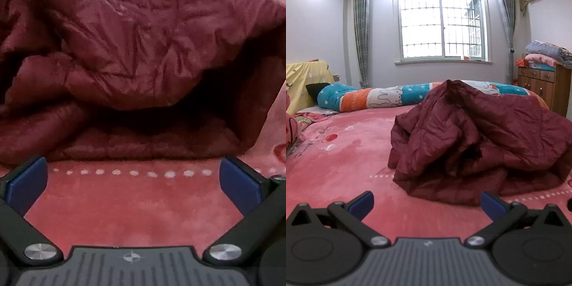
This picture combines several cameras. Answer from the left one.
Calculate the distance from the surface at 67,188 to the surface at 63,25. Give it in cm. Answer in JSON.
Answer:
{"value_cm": 15.1}
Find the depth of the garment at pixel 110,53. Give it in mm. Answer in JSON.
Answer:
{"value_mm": 250}
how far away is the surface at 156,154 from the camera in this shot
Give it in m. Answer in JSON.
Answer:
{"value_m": 0.288}
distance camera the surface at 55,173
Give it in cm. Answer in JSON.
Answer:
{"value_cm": 27.8}
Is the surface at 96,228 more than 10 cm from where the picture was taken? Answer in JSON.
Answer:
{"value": true}
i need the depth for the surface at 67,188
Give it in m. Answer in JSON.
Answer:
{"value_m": 0.262}
